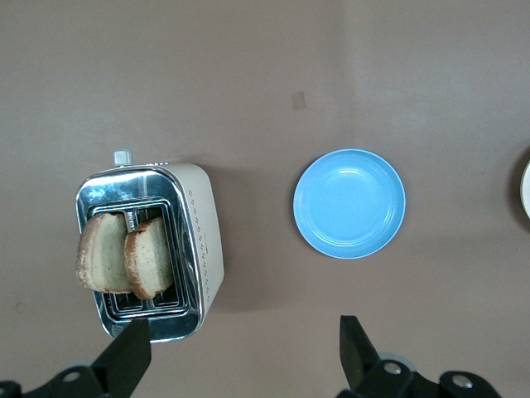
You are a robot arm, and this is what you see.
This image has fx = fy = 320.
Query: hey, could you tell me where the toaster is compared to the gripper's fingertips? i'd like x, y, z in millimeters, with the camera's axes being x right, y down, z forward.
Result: [-115, -77, 255]
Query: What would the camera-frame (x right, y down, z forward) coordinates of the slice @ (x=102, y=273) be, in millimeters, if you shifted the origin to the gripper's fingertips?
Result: [-195, 26, 232]
